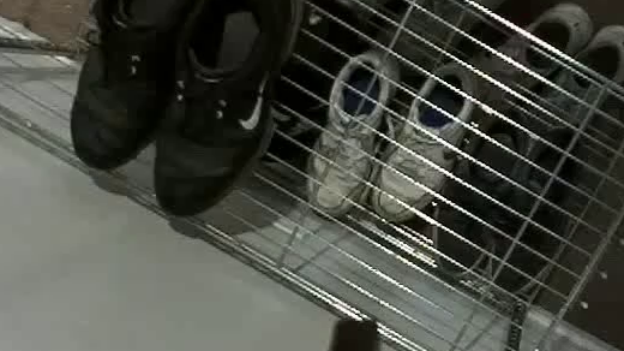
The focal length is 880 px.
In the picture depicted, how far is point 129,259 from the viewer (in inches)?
42.40

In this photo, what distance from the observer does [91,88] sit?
1.110 m

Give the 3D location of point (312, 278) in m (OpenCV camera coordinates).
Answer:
(0.002, 0.145, 1.253)

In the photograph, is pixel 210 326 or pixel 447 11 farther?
pixel 447 11

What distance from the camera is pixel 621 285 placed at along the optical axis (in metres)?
1.663

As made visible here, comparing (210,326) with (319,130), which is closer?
(210,326)

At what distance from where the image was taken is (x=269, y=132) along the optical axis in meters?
1.121

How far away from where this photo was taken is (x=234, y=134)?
42.70 inches

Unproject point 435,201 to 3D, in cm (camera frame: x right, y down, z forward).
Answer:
(20.9, 4.3, 148.8)

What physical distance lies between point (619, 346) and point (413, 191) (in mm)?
574

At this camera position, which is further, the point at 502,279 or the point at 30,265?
the point at 502,279

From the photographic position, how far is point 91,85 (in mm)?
1110

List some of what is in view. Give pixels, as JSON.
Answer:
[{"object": "wire rack", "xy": [359, 304]}]

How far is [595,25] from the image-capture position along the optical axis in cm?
161.8

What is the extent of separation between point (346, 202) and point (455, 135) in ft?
0.719

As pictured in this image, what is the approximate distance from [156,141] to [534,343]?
2.452 ft

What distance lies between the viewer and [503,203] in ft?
4.642

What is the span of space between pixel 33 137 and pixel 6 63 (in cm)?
31.7
